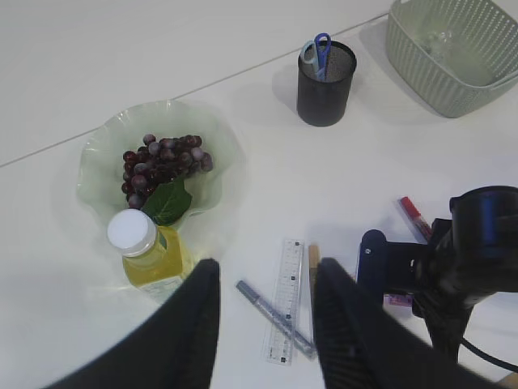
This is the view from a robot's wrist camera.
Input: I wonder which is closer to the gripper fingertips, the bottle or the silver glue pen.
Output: the bottle
